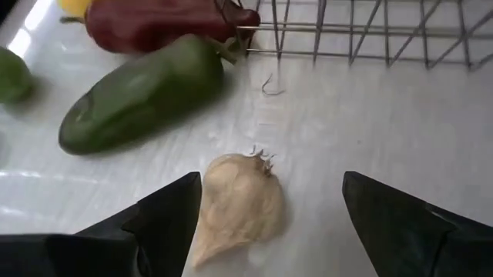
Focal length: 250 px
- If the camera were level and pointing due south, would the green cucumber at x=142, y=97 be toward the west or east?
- East.
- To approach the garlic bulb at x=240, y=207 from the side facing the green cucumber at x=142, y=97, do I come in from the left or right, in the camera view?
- Left.
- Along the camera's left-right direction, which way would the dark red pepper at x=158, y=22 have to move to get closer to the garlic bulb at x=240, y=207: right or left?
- Right.
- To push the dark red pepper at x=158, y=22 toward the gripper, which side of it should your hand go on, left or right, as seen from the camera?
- Left.
